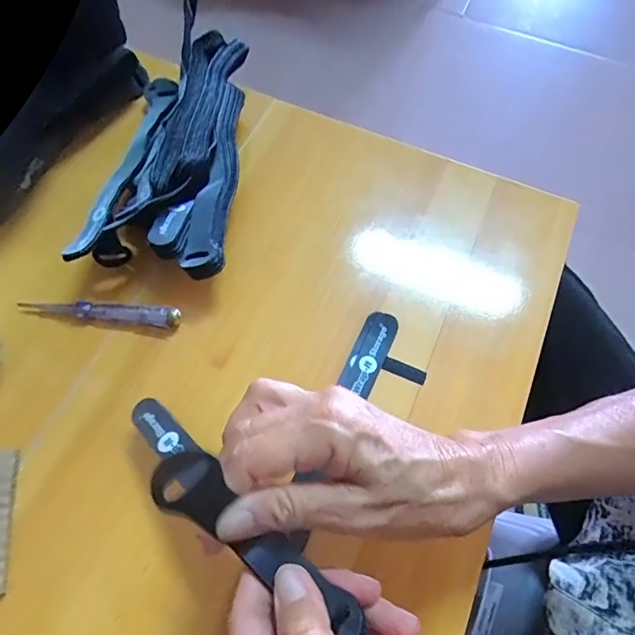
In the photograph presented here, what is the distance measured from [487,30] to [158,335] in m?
1.190

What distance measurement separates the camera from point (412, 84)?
136.8 cm

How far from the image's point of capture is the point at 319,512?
207 mm

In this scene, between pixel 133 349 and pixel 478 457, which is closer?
pixel 478 457

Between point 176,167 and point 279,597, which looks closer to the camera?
point 279,597

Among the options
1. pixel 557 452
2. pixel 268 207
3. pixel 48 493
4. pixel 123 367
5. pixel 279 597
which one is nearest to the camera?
pixel 279 597

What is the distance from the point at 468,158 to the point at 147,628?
1881 mm

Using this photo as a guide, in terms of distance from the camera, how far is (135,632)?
0.284 metres

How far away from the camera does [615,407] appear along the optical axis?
258 millimetres

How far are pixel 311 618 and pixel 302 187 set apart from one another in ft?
1.110

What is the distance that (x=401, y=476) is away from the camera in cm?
20.3

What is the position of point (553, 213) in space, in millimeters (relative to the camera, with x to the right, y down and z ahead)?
(207, -91, 408)

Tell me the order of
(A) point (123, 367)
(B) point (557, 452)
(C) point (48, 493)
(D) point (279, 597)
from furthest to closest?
(A) point (123, 367), (C) point (48, 493), (B) point (557, 452), (D) point (279, 597)

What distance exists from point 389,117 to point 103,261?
4.321 ft

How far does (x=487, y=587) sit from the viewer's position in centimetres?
49.7

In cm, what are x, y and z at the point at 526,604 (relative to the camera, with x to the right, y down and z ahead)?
(21.3, 29.2, 47.0)

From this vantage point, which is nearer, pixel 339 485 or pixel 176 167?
pixel 339 485

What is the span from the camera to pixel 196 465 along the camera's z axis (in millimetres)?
194

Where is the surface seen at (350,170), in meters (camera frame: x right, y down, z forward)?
(0.030, -0.132, 0.429)

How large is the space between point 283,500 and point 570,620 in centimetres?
20.8

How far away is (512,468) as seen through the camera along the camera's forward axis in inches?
8.77

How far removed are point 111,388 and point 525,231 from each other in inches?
14.06

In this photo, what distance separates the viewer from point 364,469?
0.204 metres
